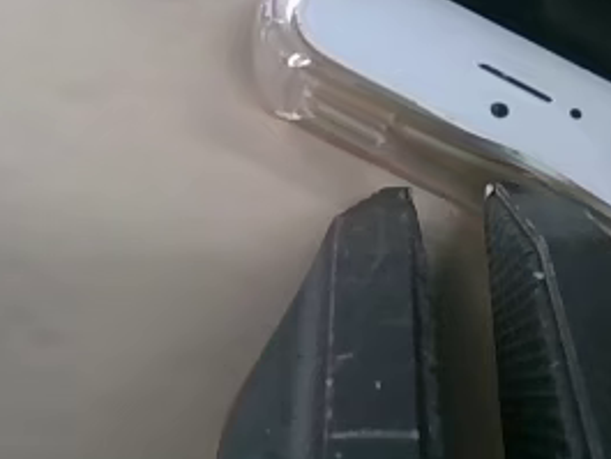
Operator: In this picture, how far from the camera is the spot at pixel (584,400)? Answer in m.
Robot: The distance from the camera to the spot at pixel (584,400) is 0.062m.
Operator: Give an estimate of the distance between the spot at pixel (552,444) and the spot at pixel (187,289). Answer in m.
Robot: The direct distance between the spot at pixel (552,444) and the spot at pixel (187,289) works out to 0.048m.
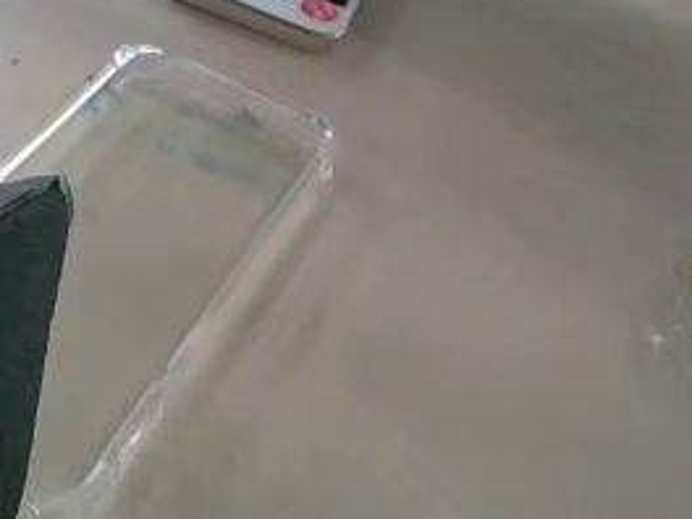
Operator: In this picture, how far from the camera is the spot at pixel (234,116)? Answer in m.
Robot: The distance from the camera to the spot at pixel (234,116) is 0.247m.
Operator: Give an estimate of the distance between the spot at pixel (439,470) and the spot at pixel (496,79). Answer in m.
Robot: The direct distance between the spot at pixel (439,470) and the spot at pixel (496,79) works out to 0.133m.
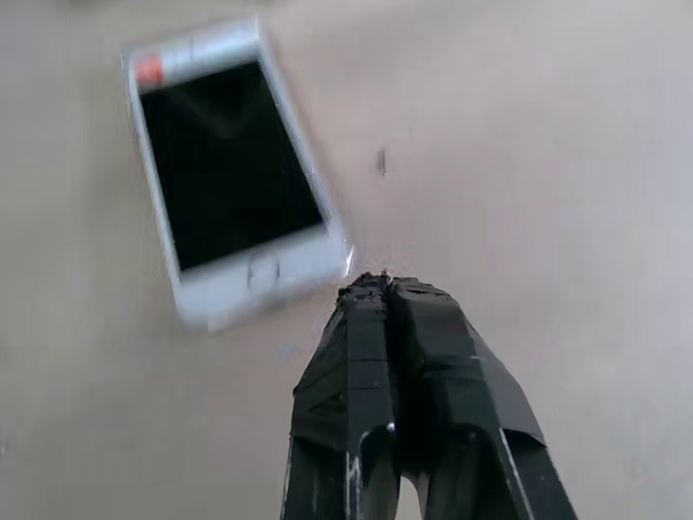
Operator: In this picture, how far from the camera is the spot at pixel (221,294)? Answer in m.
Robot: The distance from the camera to the spot at pixel (221,294) is 0.135m.
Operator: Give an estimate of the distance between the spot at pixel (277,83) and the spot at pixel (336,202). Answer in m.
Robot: The direct distance between the spot at pixel (277,83) and the spot at pixel (336,202) works out to 0.056m.
